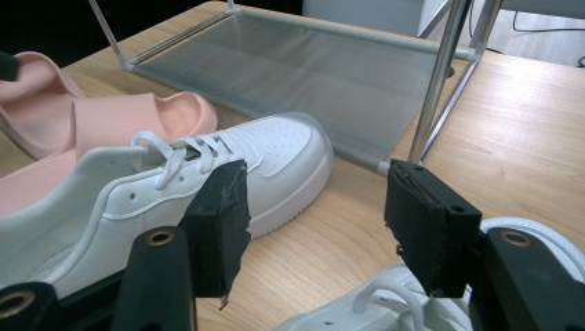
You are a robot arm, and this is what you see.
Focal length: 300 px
I'd like the distance from the camera to the spot at pixel (316, 142). Use millimeters. Just the number.
259
I'd like the distance from the camera to the spot at pixel (180, 76). Use millimeters. Just the number.
456
I'd like the distance from the camera to the spot at pixel (231, 22). Use millimeters. Just the number.
578
I'd like the distance from the camera to the spot at pixel (167, 48). Use millimeters. Just the number.
528
